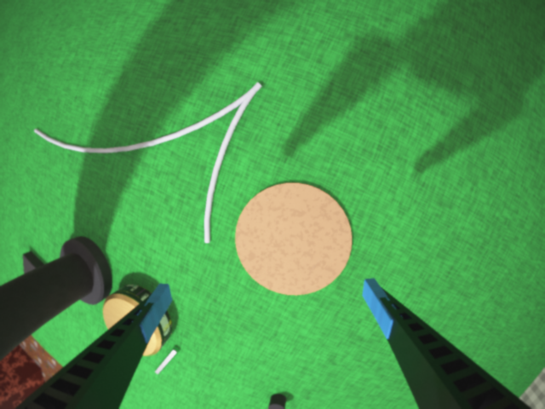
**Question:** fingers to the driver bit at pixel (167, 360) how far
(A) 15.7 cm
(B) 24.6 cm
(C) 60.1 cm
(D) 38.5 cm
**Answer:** (B) 24.6 cm

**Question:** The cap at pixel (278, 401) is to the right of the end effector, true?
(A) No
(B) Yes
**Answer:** (B) Yes

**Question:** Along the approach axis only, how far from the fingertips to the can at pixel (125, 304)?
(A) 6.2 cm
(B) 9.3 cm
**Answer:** (B) 9.3 cm

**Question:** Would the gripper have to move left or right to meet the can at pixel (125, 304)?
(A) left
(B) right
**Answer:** (A) left

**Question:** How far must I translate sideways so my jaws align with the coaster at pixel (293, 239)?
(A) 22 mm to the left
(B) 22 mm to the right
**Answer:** (B) 22 mm to the right

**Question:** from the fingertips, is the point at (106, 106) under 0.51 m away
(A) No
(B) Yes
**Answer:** (B) Yes

